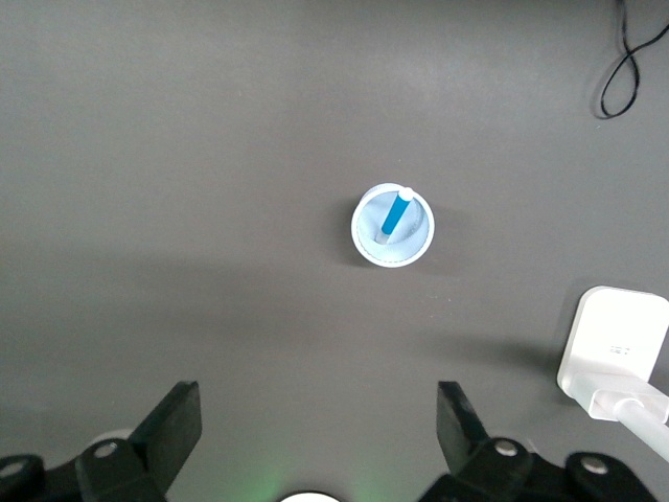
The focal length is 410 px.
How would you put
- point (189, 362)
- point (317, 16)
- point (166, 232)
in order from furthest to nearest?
point (189, 362), point (166, 232), point (317, 16)

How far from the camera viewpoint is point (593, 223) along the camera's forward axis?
0.53 metres

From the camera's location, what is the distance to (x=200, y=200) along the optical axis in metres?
0.54

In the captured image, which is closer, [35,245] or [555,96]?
[555,96]

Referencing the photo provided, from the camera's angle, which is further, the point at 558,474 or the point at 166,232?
the point at 166,232

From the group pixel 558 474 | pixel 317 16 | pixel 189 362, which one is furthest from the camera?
pixel 189 362

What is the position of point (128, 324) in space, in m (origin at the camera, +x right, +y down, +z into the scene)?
(-0.305, 0.105, 0.587)

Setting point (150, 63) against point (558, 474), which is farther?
point (150, 63)

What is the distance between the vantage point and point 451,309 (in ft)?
1.86

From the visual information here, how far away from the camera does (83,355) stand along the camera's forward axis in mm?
601

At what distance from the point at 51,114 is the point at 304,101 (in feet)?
1.09

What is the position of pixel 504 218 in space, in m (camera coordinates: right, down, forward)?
(0.222, -0.046, 0.535)

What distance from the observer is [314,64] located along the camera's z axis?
498 mm

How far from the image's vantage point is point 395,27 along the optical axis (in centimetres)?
48.6

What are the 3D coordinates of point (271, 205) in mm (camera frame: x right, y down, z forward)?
(-88, -63, 541)

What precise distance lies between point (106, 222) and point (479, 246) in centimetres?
51.1

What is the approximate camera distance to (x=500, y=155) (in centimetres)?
51.7

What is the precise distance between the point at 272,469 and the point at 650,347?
584 mm

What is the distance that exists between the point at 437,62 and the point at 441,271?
0.876 feet

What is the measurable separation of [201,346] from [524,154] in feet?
1.70

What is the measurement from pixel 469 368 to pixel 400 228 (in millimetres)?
235

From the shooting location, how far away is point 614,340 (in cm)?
55.6

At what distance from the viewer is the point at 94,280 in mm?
573
